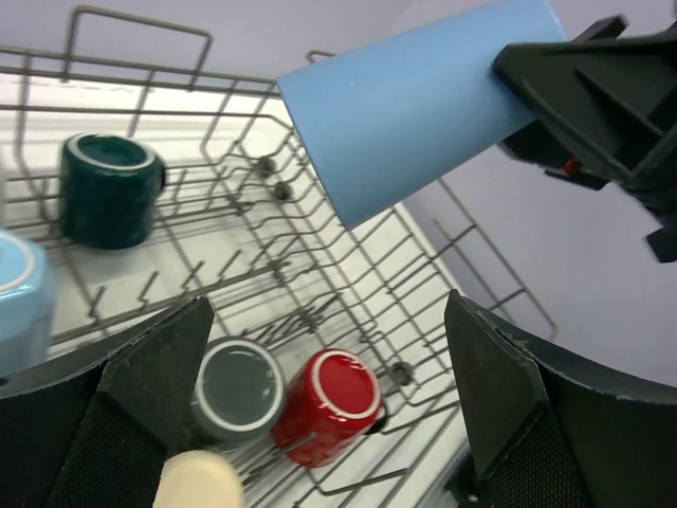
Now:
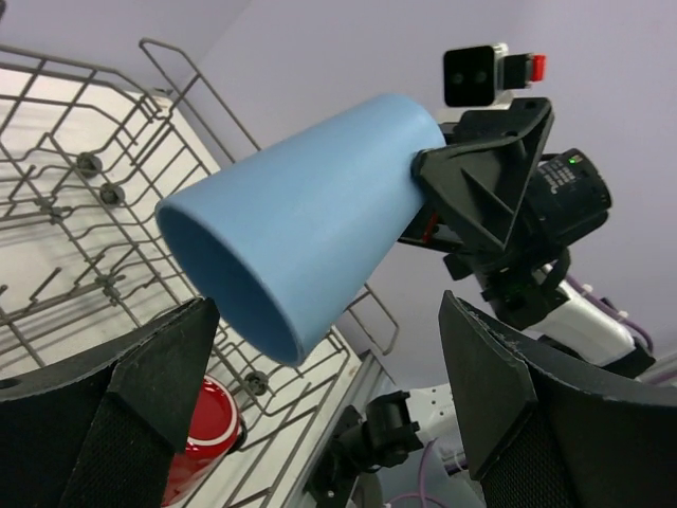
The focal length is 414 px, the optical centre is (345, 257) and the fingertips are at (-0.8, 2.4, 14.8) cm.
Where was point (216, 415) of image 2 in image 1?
[360, 392]
